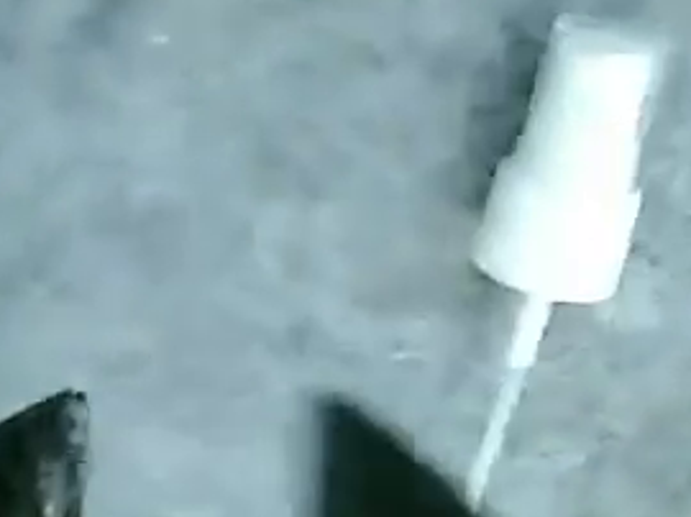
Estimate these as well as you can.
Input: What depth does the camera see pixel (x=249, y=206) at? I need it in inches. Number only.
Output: 7.8
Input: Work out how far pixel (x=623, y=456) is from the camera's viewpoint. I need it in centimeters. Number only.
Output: 22.6
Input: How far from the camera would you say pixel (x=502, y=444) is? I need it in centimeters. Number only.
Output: 22.4
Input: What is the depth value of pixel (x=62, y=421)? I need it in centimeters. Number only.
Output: 11.9
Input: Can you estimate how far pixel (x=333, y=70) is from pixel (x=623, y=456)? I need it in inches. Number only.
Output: 3.7
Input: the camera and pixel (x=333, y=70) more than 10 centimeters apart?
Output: yep
